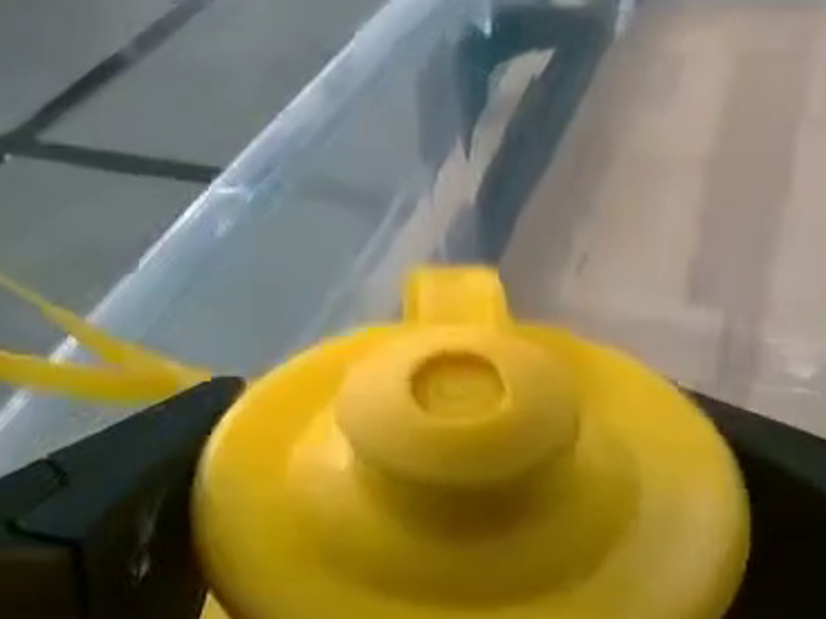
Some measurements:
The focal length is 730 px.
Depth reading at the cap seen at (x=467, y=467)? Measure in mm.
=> 62 millimetres.
